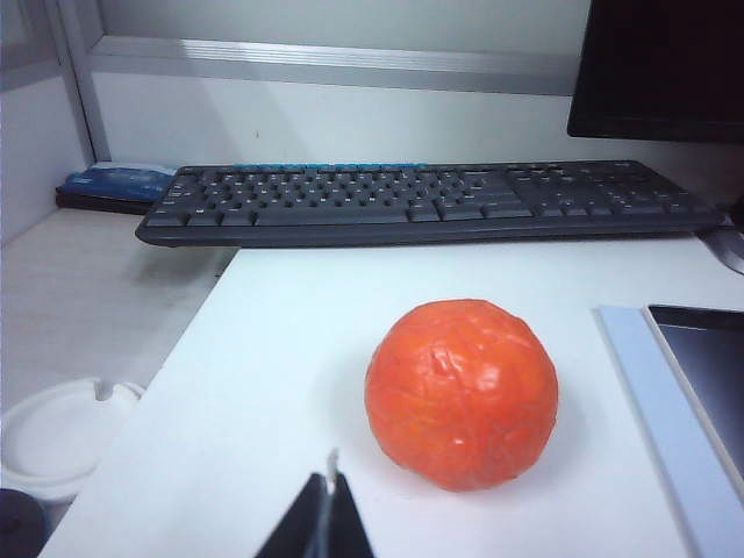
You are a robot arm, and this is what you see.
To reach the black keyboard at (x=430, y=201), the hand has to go right.
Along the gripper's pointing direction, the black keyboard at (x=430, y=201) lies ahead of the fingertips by thirty-two centimetres.
